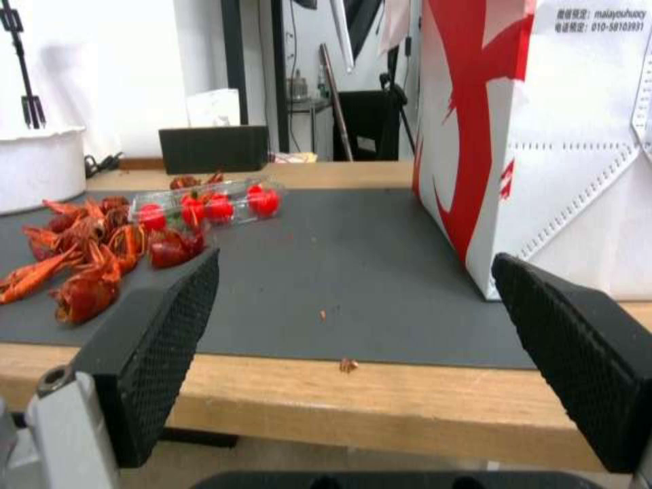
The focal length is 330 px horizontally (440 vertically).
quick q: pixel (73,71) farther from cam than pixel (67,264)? Yep
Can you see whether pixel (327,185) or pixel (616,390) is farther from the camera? Pixel (327,185)
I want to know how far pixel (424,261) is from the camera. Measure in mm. About 344 millimeters
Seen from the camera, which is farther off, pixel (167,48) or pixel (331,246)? Pixel (167,48)
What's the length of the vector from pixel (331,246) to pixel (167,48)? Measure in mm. About 663 millimeters
